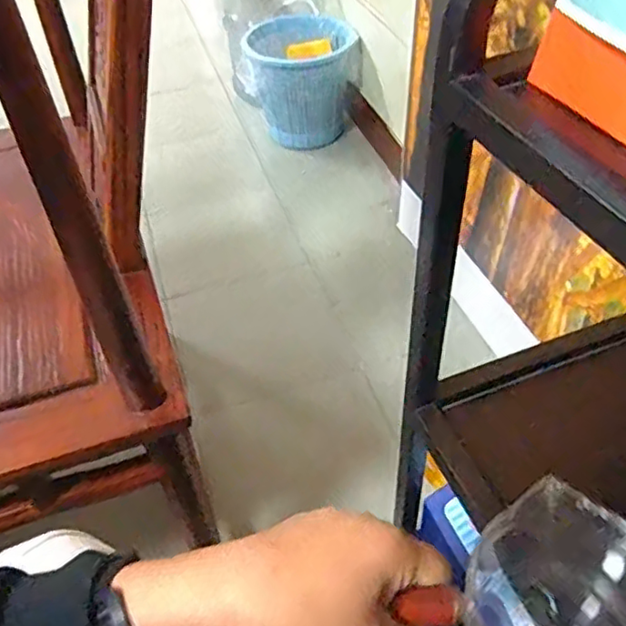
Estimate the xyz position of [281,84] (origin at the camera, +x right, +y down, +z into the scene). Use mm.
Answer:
(-77, -562, 1551)

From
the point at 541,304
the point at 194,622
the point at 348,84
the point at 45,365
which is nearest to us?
the point at 194,622

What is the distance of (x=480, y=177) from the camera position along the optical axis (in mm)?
1011

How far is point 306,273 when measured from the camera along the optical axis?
1383 millimetres

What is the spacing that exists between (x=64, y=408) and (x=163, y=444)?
0.320 ft

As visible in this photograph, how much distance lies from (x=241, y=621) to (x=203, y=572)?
2.8 cm

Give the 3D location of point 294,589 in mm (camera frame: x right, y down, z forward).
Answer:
(-9, 130, 298)

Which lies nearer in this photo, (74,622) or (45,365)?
(74,622)

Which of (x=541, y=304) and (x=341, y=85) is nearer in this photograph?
(x=541, y=304)

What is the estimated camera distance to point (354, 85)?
1542mm

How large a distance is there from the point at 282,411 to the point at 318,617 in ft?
2.95

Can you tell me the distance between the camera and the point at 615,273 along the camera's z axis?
0.77 m

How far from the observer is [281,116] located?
5.220 ft

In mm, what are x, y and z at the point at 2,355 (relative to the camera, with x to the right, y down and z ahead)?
(-281, 38, 571)

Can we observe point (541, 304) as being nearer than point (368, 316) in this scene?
Yes

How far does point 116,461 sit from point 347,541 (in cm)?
34.1

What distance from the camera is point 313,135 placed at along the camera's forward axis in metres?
1.62

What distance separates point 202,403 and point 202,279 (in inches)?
12.18

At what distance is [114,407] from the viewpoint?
20.75 inches

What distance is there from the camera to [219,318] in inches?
52.14

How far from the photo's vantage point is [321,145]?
5.411 ft

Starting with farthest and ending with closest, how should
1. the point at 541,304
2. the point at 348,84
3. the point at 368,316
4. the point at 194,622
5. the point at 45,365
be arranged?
the point at 348,84
the point at 368,316
the point at 541,304
the point at 45,365
the point at 194,622

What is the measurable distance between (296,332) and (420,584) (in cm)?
99.4
